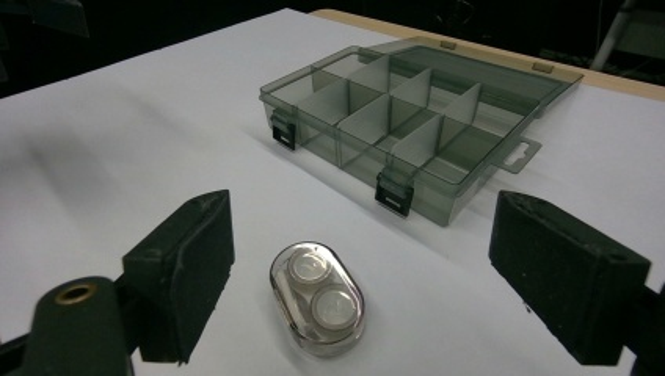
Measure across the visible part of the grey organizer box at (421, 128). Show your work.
Real size ≈ 22.0 cm
Edge pixels: (260, 93), (534, 154)
Size in the image = √((534 - 260)² + (154 - 93)²) = 281 px
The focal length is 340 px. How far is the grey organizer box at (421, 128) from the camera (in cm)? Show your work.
Depth = focal length · real size / size in the image = 340 · 22.0 / 281 = 26.6 cm
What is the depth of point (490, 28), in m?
1.575
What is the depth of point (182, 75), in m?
0.431
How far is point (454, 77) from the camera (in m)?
0.305
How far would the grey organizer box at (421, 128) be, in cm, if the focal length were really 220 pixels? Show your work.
Depth = focal length · real size / size in the image = 220 · 22.0 / 281 = 17.2 cm
